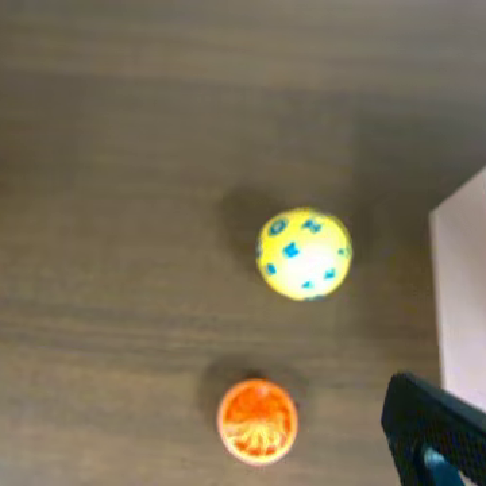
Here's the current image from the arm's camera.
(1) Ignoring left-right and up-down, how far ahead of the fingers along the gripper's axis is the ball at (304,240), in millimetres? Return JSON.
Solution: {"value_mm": 197}
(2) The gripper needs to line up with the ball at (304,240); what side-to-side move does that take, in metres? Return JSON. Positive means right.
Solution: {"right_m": 0.084}
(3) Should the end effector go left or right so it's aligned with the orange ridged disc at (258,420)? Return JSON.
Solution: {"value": "right"}
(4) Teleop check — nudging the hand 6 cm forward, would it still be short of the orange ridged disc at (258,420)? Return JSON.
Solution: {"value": true}
